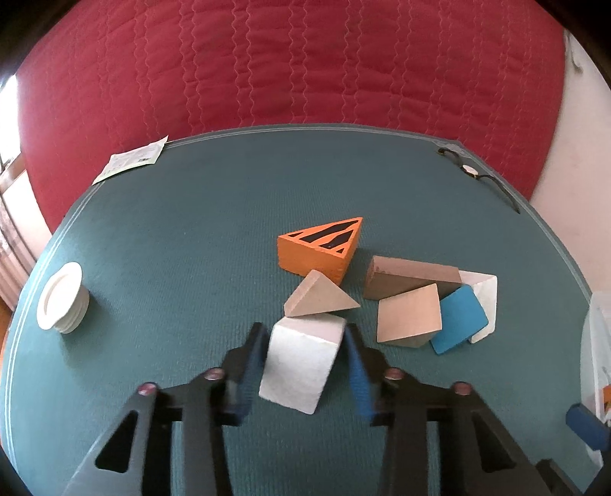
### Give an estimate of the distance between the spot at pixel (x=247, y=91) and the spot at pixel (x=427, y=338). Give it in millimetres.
458 millimetres

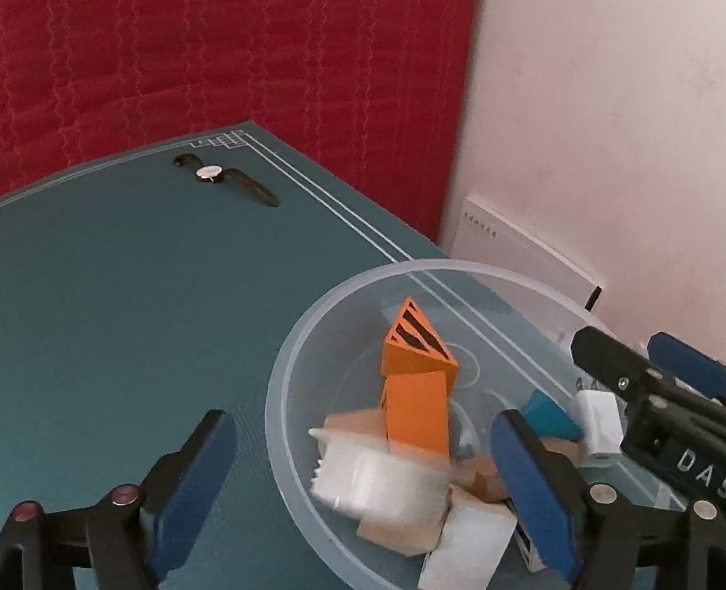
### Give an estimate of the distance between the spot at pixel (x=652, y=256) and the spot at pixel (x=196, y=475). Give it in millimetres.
761 millimetres

